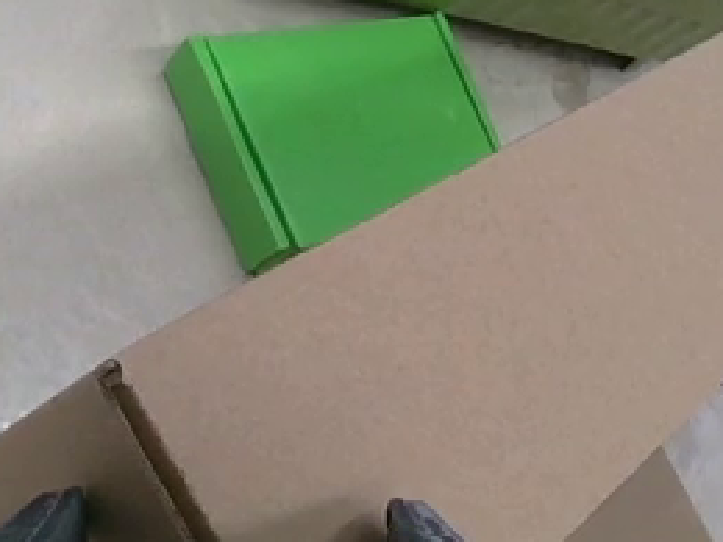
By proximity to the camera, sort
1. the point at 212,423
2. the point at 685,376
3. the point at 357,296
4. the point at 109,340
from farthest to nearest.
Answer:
the point at 109,340 > the point at 685,376 > the point at 357,296 > the point at 212,423

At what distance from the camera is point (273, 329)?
0.149 meters

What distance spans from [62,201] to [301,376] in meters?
0.218

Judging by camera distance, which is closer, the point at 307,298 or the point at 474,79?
the point at 307,298

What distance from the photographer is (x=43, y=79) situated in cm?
35.7

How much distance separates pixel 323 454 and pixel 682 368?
0.087 meters

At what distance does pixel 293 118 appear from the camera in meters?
0.385

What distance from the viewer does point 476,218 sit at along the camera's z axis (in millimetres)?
182

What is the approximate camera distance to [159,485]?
0.135m

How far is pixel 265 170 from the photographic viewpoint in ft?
1.212

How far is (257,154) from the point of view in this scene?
0.370 m

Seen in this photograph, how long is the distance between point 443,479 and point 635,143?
93 mm

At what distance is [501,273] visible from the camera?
7.14 inches

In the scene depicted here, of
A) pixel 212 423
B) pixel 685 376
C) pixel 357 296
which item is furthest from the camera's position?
pixel 685 376

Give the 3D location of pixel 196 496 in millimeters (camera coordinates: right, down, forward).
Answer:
(-21, 28, 133)

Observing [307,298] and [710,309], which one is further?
[710,309]

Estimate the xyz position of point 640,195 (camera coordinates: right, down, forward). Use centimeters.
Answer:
(5.4, -1.4, 21.4)

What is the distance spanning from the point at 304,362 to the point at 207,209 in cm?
23.6

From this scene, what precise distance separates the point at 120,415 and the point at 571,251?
92mm

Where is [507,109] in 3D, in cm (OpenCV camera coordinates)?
(6.6, -7.3, 50.4)

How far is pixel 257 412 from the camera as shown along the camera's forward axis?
0.142 m

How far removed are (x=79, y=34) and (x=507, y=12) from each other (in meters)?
0.187

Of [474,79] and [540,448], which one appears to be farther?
[474,79]
